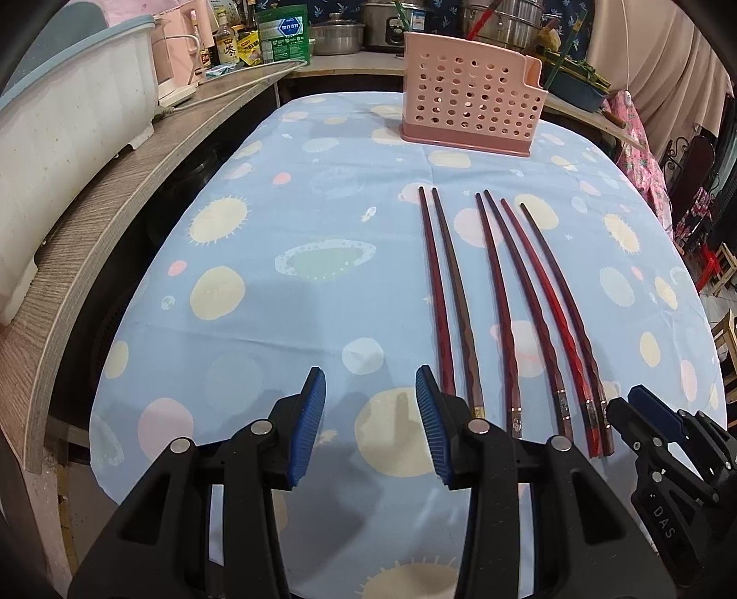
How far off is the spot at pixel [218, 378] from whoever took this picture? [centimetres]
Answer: Approximately 16 cm
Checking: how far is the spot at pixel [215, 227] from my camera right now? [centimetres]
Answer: Approximately 23 cm
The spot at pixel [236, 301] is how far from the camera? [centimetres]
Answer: Approximately 19 cm
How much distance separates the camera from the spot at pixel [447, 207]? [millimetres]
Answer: Approximately 244 mm
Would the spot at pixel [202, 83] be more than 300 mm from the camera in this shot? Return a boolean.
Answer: True
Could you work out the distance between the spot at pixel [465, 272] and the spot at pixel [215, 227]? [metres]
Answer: Approximately 0.22 m
